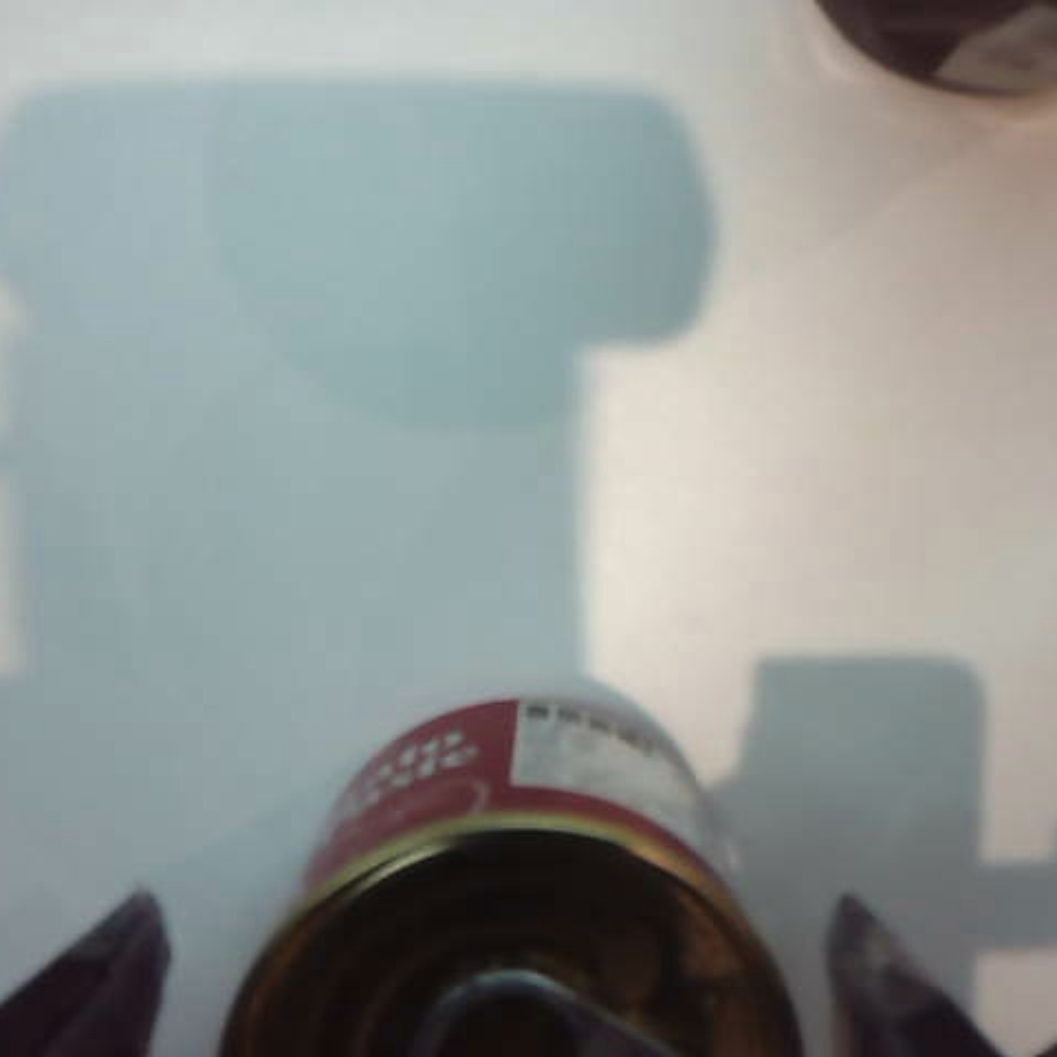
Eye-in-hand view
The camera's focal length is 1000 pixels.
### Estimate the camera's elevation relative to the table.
4.7 inches

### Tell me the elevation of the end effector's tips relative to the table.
1.3 inches

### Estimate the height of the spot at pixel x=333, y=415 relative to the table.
0.0 inches

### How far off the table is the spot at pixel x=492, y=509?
0.0 inches

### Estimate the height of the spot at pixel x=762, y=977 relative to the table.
1.5 inches

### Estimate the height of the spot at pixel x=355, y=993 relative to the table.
1.5 inches

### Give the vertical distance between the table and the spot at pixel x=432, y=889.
1.5 inches

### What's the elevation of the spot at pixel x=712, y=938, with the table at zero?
1.5 inches

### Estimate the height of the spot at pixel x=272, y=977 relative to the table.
1.5 inches

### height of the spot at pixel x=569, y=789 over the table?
1.2 inches

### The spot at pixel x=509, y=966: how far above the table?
1.5 inches

